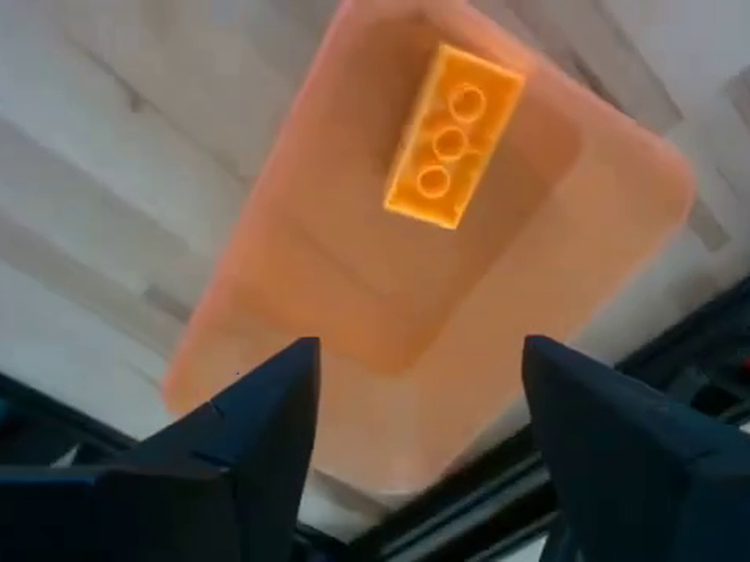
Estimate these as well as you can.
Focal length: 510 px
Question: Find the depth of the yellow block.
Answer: Approximately 16.7 cm

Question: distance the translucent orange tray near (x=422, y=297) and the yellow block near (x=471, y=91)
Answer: Approximately 11.2 cm

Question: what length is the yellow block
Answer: Approximately 6.1 cm

